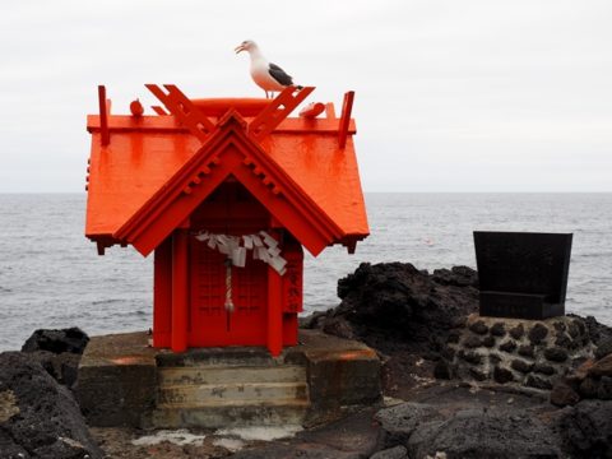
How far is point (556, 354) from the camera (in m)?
11.63
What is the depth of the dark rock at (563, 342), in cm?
1178.1
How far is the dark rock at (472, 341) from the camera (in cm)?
1226.6
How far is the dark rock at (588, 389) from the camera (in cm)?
955.5
